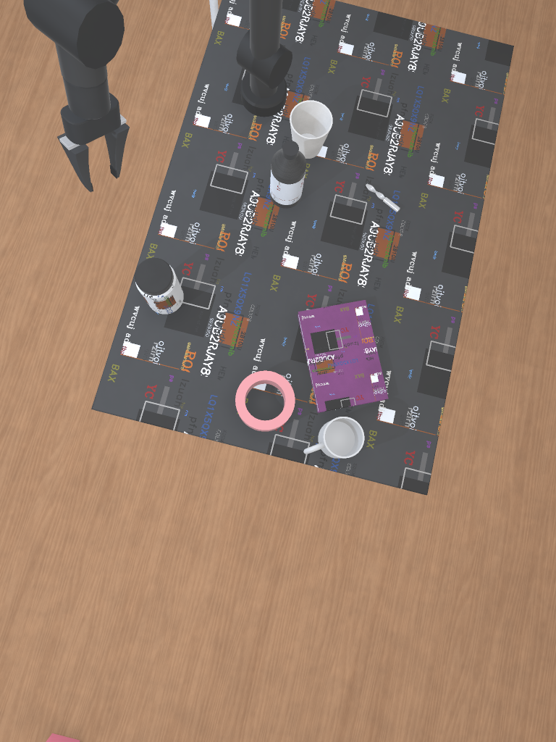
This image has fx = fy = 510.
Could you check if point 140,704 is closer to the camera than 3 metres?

Yep

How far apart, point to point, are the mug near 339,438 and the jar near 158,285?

~0.44 metres

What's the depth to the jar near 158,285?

~0.90 metres

